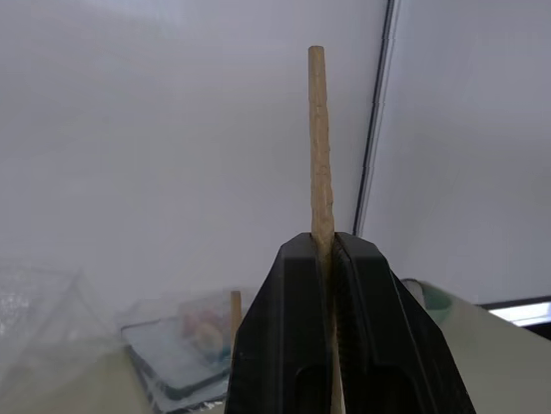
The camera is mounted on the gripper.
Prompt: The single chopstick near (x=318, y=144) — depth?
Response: 10.8 cm

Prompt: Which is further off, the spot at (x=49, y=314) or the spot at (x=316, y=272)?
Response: the spot at (x=49, y=314)

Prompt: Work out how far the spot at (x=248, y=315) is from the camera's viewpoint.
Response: 6.9 cm

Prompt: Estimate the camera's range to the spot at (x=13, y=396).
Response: 39.5 cm

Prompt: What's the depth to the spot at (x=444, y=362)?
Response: 6.1 cm

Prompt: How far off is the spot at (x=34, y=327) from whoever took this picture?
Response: 42.0 cm

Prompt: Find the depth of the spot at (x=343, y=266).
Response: 7.8 cm

